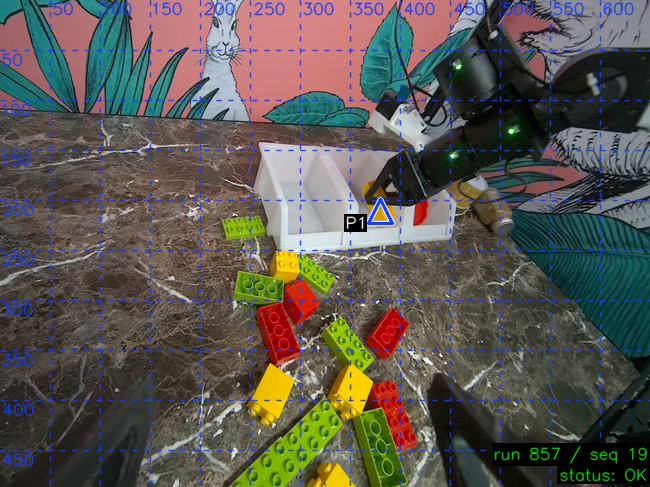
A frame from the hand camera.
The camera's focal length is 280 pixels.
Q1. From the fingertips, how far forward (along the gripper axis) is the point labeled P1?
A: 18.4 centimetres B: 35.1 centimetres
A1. B

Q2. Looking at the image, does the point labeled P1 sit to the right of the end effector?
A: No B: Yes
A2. B

